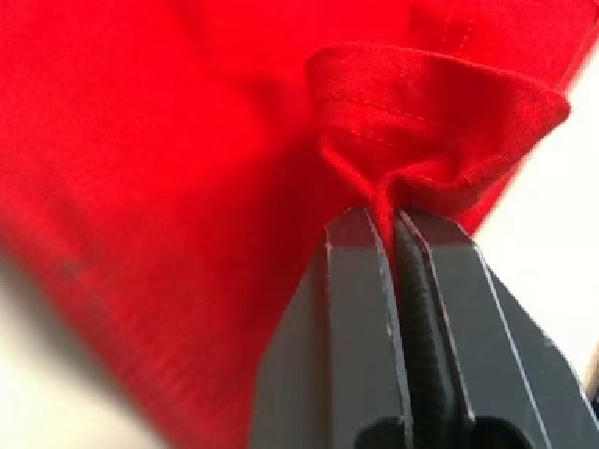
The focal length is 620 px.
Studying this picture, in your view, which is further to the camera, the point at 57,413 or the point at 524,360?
the point at 57,413

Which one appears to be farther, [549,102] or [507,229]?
[507,229]

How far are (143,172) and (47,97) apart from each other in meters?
0.03

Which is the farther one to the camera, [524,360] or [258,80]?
[258,80]

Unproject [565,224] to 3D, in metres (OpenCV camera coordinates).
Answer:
(0.077, 0.000, 0.178)

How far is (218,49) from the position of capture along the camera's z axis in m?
0.15

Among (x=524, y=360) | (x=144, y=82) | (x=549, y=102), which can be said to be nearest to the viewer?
(x=524, y=360)

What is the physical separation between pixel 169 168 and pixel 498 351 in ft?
0.27

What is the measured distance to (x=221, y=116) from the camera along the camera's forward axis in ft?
0.45

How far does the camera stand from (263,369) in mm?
66

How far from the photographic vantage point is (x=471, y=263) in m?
0.07

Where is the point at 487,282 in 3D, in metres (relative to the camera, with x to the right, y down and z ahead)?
(0.021, 0.007, 0.070)

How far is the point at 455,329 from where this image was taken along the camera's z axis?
0.214 ft

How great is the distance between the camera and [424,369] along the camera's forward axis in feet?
0.22

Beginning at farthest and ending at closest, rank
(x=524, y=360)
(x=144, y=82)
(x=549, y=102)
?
(x=144, y=82) → (x=549, y=102) → (x=524, y=360)

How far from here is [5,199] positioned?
11.1 centimetres

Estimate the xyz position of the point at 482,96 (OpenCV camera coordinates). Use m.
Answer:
(0.029, -0.020, 0.094)

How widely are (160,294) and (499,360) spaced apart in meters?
0.07

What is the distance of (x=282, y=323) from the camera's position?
7.1 cm

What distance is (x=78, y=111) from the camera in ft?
0.41

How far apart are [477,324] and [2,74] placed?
0.11 m

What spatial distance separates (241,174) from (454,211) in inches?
2.11

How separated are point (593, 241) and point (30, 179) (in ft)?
0.50
